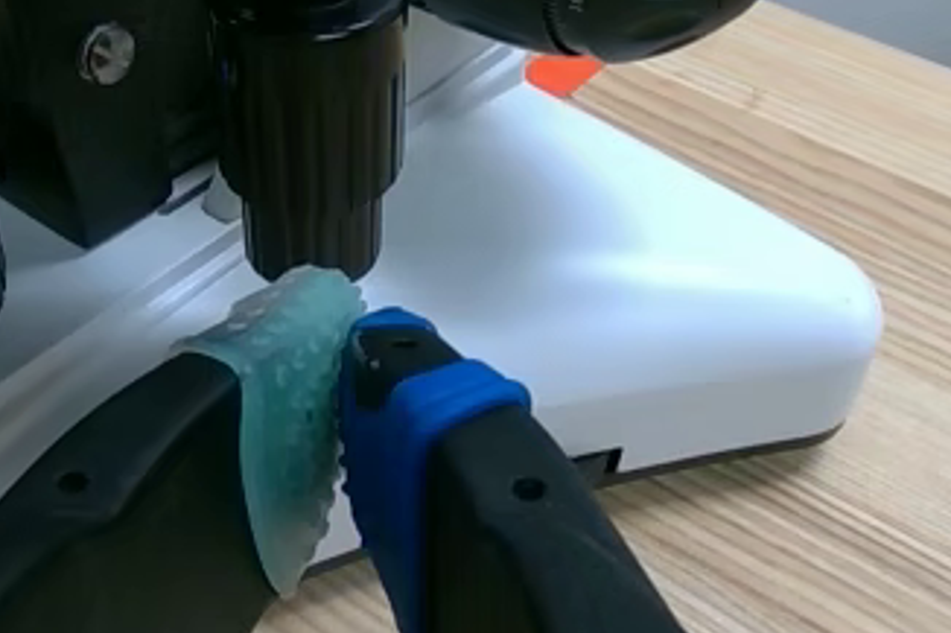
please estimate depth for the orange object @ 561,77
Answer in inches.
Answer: 14.8 in.
